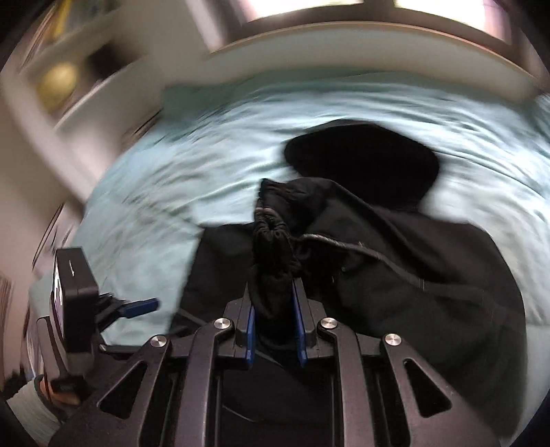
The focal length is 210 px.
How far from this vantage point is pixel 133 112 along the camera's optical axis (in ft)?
2.862

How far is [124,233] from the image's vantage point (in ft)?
1.580

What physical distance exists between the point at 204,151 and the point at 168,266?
356 mm

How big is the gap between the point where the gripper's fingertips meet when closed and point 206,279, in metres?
0.231

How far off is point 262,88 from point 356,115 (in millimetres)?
376

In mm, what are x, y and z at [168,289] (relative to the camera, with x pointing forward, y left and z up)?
(337, 187, -107)

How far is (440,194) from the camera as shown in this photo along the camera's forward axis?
0.986 ft

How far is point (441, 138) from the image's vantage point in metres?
0.353

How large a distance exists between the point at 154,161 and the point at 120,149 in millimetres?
476

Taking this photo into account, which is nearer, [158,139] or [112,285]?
[112,285]

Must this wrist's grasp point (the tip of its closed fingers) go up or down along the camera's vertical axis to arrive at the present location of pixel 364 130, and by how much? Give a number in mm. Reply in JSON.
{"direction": "up", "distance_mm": 191}

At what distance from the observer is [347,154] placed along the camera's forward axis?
31.4cm

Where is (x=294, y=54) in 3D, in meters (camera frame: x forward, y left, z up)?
(0.560, -0.073, 0.618)

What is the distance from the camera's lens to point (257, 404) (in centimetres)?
20.7

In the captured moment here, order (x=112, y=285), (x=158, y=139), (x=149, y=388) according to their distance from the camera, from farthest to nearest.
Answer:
(x=158, y=139)
(x=112, y=285)
(x=149, y=388)

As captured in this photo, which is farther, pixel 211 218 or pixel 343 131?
pixel 211 218

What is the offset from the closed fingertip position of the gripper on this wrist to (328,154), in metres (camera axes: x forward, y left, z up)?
(0.201, -0.090, 0.161)

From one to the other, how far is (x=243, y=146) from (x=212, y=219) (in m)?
0.221

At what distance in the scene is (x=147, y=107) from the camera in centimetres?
94.5

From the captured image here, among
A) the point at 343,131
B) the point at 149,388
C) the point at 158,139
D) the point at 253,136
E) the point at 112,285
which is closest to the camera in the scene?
the point at 149,388

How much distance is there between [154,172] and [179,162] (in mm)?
112

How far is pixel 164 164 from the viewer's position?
0.627 metres

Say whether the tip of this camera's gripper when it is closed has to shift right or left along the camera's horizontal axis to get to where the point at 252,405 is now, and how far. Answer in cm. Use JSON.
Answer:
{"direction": "left", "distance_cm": 2.9}

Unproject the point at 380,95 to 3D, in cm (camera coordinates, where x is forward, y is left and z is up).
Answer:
(45.6, -30.4, 38.1)

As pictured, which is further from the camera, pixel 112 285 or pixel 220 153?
pixel 220 153

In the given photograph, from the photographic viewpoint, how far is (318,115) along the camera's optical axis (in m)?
0.500

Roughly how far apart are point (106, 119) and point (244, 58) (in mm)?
775
